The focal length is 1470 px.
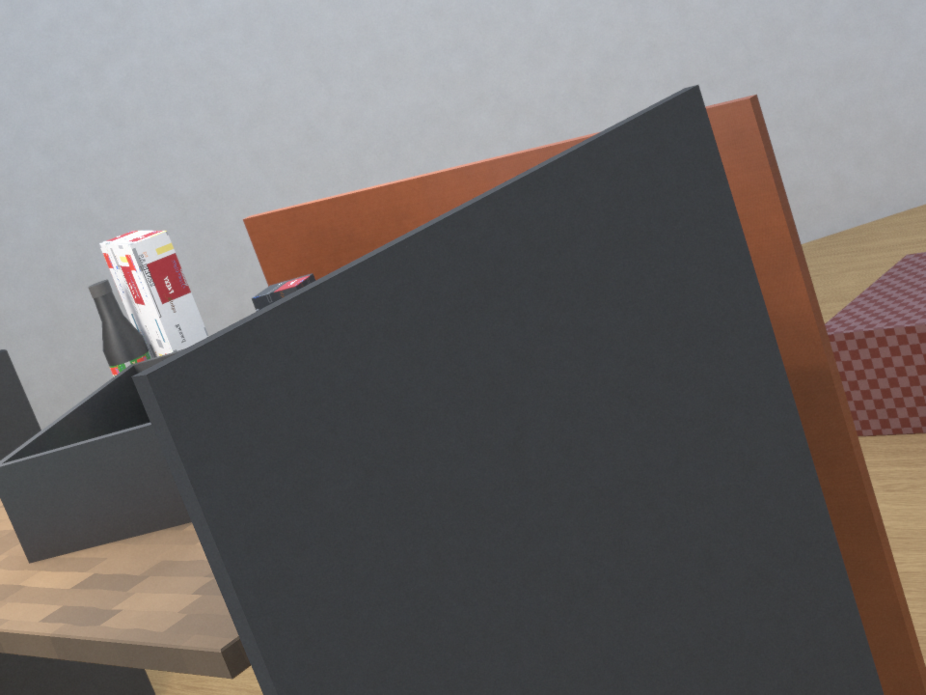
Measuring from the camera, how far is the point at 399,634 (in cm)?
130.0

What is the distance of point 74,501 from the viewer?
5.455 feet

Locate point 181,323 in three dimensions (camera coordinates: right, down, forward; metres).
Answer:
(-0.386, -0.032, 2.021)

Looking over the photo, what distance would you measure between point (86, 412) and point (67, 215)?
11.946 ft

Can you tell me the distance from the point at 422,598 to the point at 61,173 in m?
4.308

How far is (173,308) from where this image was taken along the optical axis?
79.30 inches

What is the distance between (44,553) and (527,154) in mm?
913

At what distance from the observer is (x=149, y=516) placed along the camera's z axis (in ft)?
5.405

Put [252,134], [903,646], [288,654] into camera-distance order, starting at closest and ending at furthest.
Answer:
[288,654], [903,646], [252,134]

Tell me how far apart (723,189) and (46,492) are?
33.73 inches

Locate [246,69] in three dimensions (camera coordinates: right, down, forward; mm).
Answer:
(-763, -980, 5179)

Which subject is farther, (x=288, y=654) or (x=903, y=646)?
(x=903, y=646)

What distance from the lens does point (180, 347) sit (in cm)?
202.3

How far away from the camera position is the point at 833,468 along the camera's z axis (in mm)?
2050

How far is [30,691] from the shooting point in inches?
119.08

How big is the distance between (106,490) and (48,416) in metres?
4.063

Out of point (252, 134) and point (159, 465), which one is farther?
point (252, 134)

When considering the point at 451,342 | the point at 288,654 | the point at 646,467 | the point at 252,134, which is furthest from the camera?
the point at 252,134

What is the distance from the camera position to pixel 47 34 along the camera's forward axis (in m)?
5.180

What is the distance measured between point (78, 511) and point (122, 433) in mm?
116

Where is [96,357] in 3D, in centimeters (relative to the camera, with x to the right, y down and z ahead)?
(-136.3, 3.8, 547.4)

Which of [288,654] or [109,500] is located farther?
[109,500]

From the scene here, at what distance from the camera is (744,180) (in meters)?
1.958
